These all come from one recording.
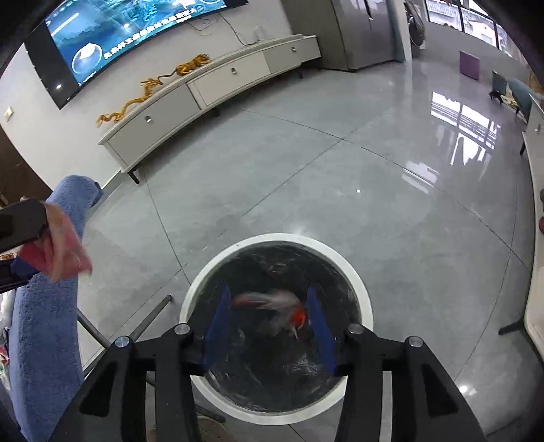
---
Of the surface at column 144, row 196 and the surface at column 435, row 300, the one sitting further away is the surface at column 144, row 196.
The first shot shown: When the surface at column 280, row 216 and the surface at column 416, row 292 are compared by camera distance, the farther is the surface at column 280, row 216.
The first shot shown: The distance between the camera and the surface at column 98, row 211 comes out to 121 centimetres.
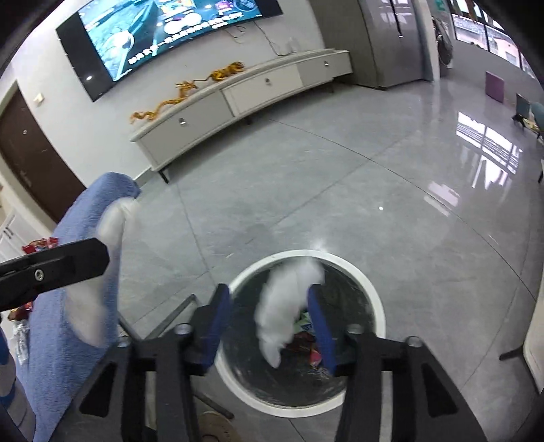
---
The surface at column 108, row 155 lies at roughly 114 centimetres from the camera.
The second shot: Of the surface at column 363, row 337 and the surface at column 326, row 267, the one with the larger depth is the surface at column 326, row 267.
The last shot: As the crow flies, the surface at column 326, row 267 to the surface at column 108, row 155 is 166 centimetres.
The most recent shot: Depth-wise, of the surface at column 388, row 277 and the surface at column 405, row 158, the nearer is the surface at column 388, row 277.
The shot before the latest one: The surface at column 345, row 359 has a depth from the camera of 7 centimetres.
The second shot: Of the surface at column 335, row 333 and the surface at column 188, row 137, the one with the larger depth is the surface at column 188, row 137.
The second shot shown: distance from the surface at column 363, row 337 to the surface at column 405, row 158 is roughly 97 centimetres
